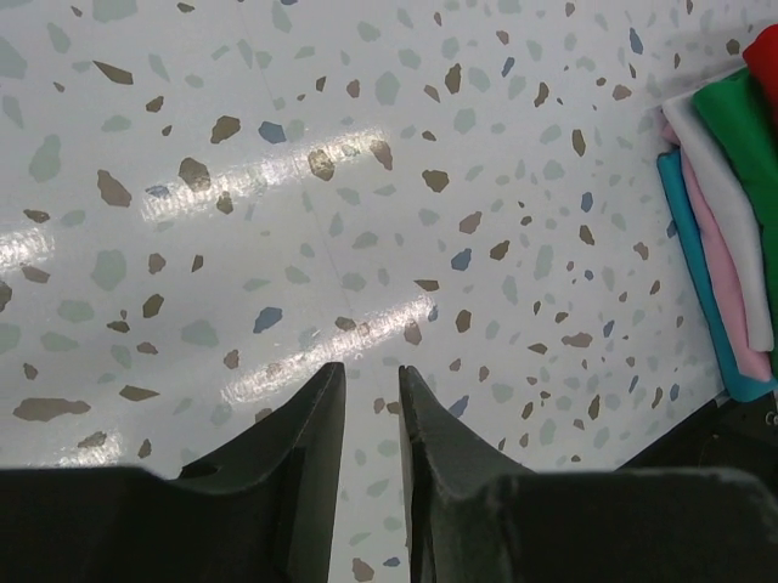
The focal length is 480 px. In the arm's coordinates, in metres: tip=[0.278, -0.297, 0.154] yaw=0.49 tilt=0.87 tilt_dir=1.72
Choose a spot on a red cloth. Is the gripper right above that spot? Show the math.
Red cloth: pixel (760, 55)
Spot straight below the gripper: (289, 326)
Offset right in the image ≈ 0.319 m
Offset up in the image ≈ 0.189 m
Image right, in the arm's axes = (cos(yaw), sin(yaw)) = (cos(0.49), sin(0.49)) = (0.882, 0.471)
Image up, in the arm's axes = (-sin(yaw), cos(yaw)) = (-0.471, 0.882)
Move = offset right × image right + offset up × image up = 0.319 × (0.882, 0.471) + 0.189 × (-0.471, 0.882) = (0.192, 0.317) m
New position = tip + move = (0.278, -0.297) + (0.192, 0.317) = (0.470, 0.020) m
Distance to move = √(0.192² + 0.317²) = 0.371 m
Lined up (within 0.02 m)? 0.371 ≥ 0.02, so no
